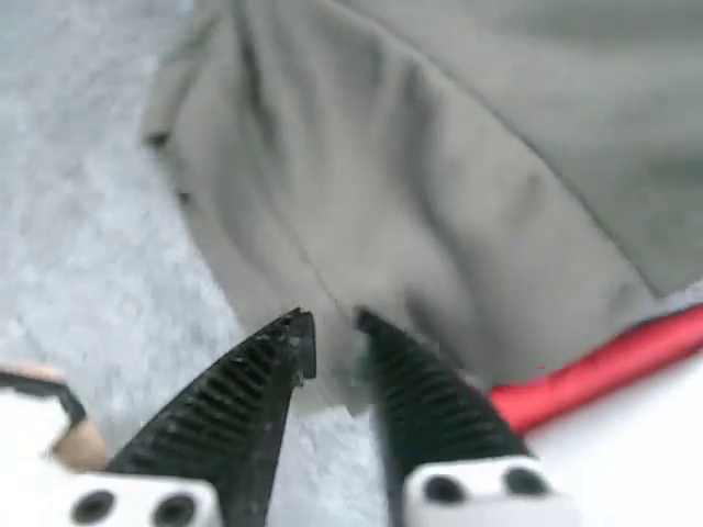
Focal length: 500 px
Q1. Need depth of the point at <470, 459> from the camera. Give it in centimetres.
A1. Roughly 8.4 centimetres.

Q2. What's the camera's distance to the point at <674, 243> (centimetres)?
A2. Roughly 14.0 centimetres.

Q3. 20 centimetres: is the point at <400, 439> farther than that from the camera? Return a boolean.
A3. False

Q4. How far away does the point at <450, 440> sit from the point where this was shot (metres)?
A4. Roughly 0.089 metres.

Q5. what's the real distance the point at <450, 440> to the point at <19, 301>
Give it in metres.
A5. Roughly 0.143 metres.

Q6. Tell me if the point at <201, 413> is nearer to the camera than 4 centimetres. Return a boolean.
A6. False

